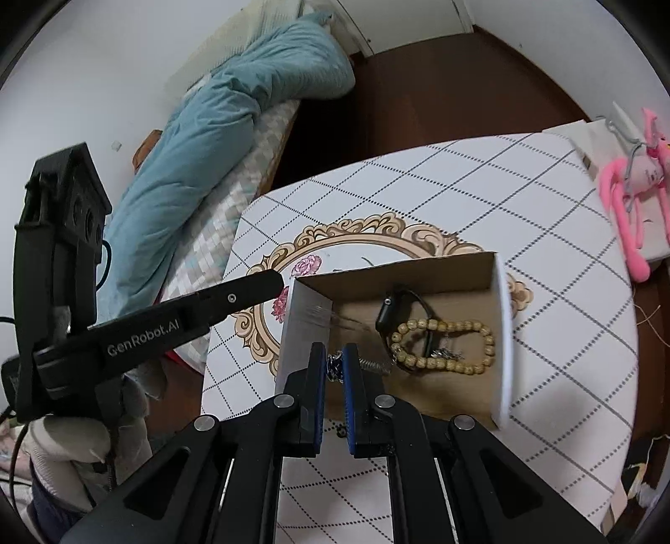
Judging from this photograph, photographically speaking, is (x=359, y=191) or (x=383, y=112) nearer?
(x=359, y=191)

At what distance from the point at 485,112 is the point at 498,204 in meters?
0.929

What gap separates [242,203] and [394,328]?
0.421 metres

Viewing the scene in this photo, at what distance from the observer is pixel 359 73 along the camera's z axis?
134.7 cm

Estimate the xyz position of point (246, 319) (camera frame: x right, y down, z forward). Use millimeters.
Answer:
(-125, 51, 356)

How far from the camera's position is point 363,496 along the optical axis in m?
0.192

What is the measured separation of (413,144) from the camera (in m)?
0.877

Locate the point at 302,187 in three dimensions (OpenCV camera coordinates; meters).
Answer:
(-0.049, -0.157, 0.396)

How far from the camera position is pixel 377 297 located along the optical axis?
9.99 inches

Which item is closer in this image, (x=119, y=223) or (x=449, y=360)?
(x=449, y=360)

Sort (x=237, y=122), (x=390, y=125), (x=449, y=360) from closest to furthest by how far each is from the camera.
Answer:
(x=449, y=360), (x=237, y=122), (x=390, y=125)

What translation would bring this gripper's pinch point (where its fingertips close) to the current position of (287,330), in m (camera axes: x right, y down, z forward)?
(-0.041, 0.004, 0.092)

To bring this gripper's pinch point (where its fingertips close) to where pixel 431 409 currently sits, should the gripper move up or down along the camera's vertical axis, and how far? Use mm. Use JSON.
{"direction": "down", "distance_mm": 74}

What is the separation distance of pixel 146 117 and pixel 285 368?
2.363 metres

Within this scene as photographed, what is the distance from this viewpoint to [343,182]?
353 mm

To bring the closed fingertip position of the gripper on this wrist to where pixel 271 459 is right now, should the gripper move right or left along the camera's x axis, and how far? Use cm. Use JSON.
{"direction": "left", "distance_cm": 1.7}

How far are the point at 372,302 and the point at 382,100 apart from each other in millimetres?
1298

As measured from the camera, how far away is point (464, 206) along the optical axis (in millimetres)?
247

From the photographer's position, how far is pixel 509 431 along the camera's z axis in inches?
6.07

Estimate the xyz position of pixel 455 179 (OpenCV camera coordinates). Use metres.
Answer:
(0.144, -0.124, 0.262)

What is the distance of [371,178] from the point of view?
32.9 centimetres

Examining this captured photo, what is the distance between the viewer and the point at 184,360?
0.449 metres

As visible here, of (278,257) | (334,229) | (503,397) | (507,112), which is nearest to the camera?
(503,397)

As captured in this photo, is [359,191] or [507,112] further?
[507,112]

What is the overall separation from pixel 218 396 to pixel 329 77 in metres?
1.040

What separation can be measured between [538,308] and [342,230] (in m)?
0.242

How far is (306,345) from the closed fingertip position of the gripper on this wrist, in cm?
11.2
